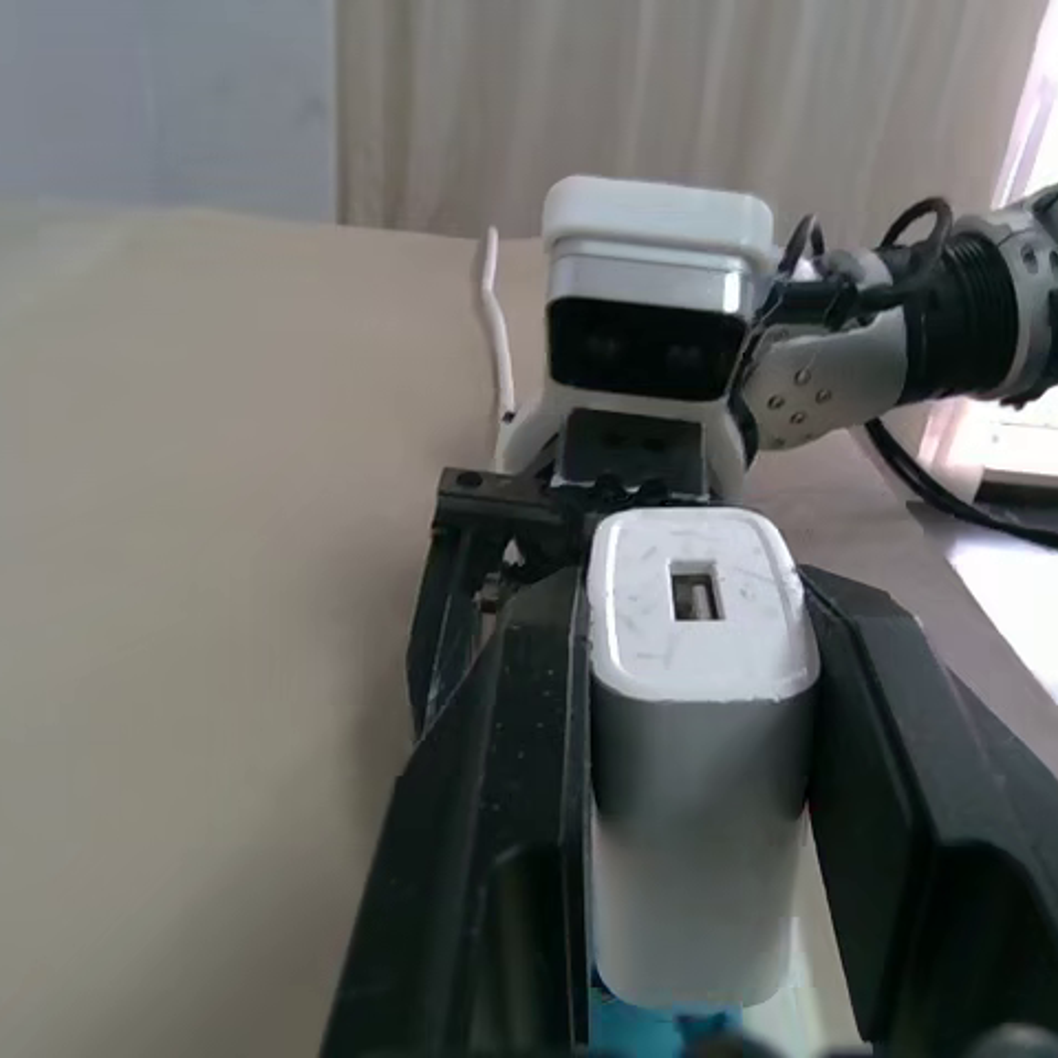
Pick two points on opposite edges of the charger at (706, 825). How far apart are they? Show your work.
Actual size ~ 5.8 cm
Edges: (701, 507), (710, 1007)
Apparent size = sqrt((710 - 701)**2 + (1007 - 507)**2) = 500 px
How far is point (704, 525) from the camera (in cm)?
9.7
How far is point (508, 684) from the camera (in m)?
0.07
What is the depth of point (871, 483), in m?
0.35
